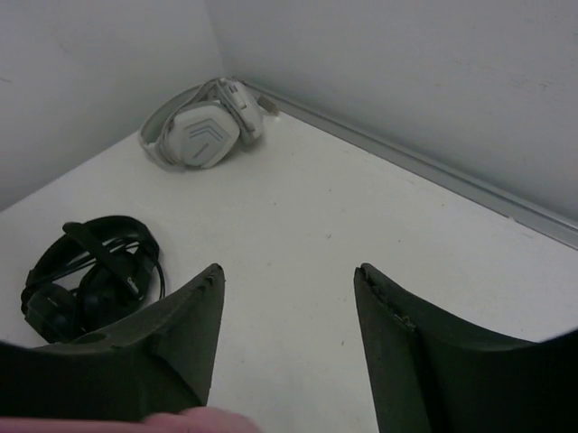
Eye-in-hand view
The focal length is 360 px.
measured depth of pixel (368, 162)	0.533 m
nearest pick (pixel (364, 293), pixel (204, 87))	Pixel (364, 293)
distance camera to pixel (386, 87)	0.544 m
range to pixel (53, 340)	0.367 m
